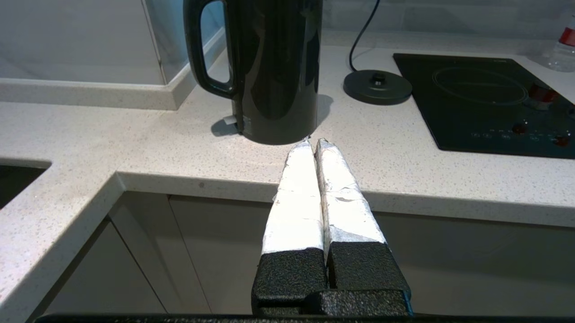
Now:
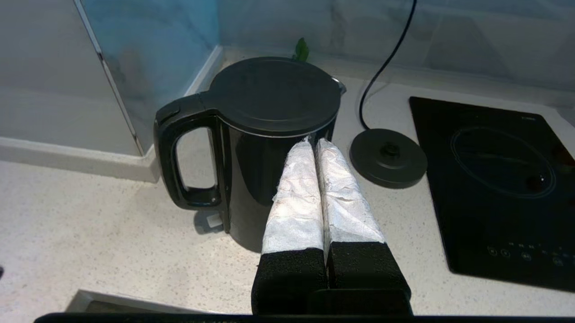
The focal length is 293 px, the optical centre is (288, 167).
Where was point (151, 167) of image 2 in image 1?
[173, 92]
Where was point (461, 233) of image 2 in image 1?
[447, 126]
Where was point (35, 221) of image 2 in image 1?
[75, 135]
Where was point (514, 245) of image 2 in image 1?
[494, 131]
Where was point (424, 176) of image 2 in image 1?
[410, 96]
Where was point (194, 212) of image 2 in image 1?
[211, 125]
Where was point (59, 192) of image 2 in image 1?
[94, 119]
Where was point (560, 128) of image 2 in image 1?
[530, 67]
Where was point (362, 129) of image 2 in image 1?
[351, 71]
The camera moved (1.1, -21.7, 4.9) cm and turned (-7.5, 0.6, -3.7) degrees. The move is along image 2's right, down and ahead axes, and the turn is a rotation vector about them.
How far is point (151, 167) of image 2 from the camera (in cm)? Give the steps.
Match in image 1: (173, 92)
Lens distortion: small
Corrected for the turn = (173, 92) rotated by (7.5, -0.6, 3.7) degrees = (171, 41)
Disparity in y = 41 - 167 = -126 px
Pixels from centre = 41 - 167 = -126 px
Depth = (focal length × move down - pixels from centre × move ahead) / disparity = (293 × (-21.7) - (-126) × 4.9) / (-126) = (-6358.1 - (-617.4)) / (-126) = -5740.7 / (-126) = 45.6 cm
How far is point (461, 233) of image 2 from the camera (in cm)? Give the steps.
Match in image 1: (447, 126)
Lens distortion: small
Corrected for the turn = (447, 126) rotated by (7.5, -0.6, 3.7) degrees = (451, 97)
Disparity in y = 97 - 233 = -136 px
Pixels from centre = 97 - 167 = -70 px
Depth = (focal length × move down - pixels from centre × move ahead) / disparity = (293 × (-21.7) - (-70) × 4.9) / (-136) = (-6358.1 - (-343)) / (-136) = -6015.1 / (-136) = 44.2 cm
